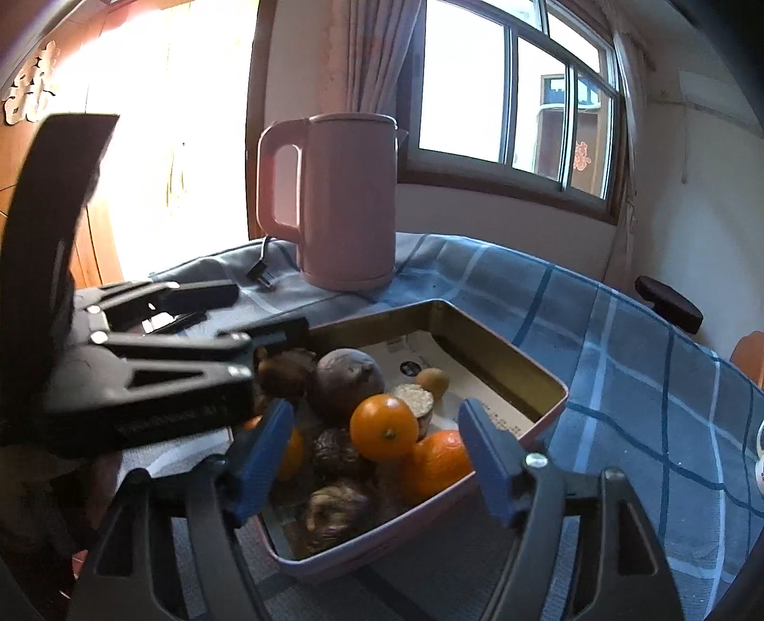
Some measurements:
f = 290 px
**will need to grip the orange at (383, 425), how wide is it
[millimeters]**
32 mm

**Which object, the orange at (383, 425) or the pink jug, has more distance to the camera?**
the pink jug

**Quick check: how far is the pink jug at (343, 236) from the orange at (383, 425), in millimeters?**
274 mm

